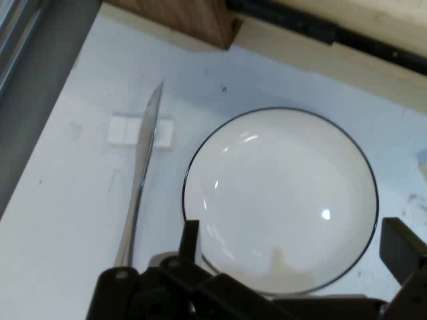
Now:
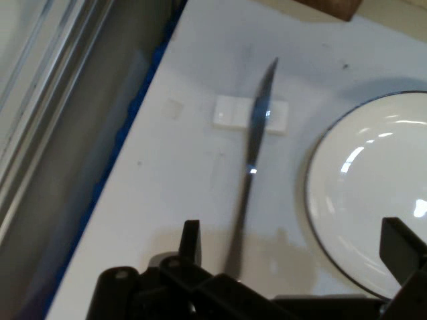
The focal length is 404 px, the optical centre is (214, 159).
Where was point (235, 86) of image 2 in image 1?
[129, 108]
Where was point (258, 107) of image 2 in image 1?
[146, 126]
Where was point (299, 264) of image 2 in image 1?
hidden
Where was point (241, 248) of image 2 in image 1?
[132, 257]
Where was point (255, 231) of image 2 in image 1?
[145, 240]
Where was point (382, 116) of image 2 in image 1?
[249, 130]
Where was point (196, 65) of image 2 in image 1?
[94, 90]
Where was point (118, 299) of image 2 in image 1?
on the gripper
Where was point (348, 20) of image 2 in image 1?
[227, 49]
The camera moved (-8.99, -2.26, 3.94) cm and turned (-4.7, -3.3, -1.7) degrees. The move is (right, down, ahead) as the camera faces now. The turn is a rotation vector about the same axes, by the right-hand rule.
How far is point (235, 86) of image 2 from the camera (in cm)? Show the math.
In image 1: (129, 108)
Lens distortion: small
Corrected for the turn = (129, 108) rotated by (4.7, 3.3, 1.7) degrees = (154, 72)
Parallax in x = 154 - 235 = -81 px
Pixels from centre = 154 - 214 = -60 px
Depth = (focal length · move right - pixels from centre · move ahead) / parallax = (404 · (-8.99) - (-60) · 3.94) / (-81) = (-3631.96 - (-236.4)) / (-81) = -3395.56 / (-81) = 41.9 cm
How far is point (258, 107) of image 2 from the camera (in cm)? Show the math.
In image 1: (146, 126)
Lens distortion: small
Corrected for the turn = (146, 126) rotated by (4.7, 3.3, 1.7) degrees = (171, 91)
Parallax in x = 171 - 258 = -87 px
Pixels from centre = 171 - 214 = -43 px
Depth = (focal length · move right - pixels from centre · move ahead) / parallax = (404 · (-8.99) - (-43) · 3.94) / (-87) = (-3631.96 - (-169.42)) / (-87) = -3462.54 / (-87) = 39.8 cm
